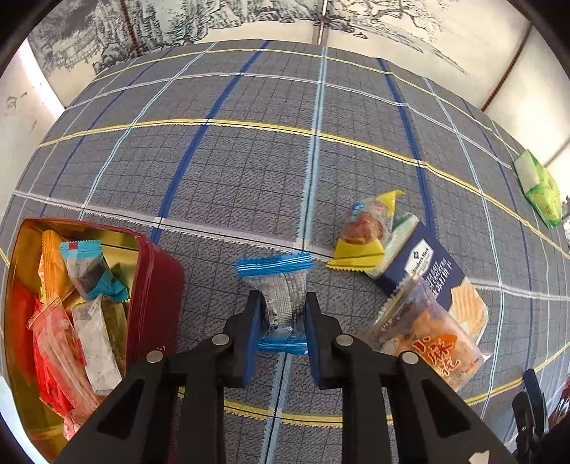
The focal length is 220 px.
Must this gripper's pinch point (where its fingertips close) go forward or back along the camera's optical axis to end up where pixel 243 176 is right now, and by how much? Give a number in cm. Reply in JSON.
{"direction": "forward", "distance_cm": 2.7}

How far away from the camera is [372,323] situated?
12.5 centimetres

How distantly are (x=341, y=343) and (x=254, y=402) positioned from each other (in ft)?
0.251

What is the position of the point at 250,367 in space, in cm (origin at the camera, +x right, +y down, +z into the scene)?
(-1.2, 4.5, 6.9)

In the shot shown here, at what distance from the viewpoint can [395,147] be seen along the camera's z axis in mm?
181

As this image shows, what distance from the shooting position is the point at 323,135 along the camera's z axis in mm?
178

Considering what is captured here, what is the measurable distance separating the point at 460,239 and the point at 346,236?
0.125m

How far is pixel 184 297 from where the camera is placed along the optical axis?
12.6cm

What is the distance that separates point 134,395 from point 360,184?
0.184 meters

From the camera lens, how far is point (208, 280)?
13.0 cm

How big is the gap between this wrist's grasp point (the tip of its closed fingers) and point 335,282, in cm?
3.4

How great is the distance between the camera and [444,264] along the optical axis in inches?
4.89

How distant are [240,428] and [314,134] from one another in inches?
9.16

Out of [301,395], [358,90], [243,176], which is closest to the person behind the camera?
[301,395]

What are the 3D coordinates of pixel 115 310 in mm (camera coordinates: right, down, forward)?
(-107, 43, 104)

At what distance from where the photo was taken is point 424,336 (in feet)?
0.324

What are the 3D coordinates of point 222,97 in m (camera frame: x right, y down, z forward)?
(-0.067, -0.158, 0.195)

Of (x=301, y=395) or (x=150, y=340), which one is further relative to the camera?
(x=301, y=395)

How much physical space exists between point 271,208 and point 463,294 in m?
0.155

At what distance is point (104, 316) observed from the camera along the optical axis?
0.301 feet

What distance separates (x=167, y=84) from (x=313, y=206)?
0.900ft

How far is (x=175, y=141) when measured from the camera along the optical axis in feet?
0.559

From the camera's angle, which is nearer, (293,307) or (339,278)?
(293,307)

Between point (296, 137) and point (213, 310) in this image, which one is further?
point (296, 137)

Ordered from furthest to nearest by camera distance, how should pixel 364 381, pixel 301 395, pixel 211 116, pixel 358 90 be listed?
pixel 358 90 > pixel 211 116 > pixel 301 395 > pixel 364 381

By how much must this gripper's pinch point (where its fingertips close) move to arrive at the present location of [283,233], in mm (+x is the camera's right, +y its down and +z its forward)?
(0, -40, 12)

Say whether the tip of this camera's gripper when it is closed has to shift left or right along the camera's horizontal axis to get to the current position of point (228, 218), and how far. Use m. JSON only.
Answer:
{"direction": "left", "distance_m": 0.037}
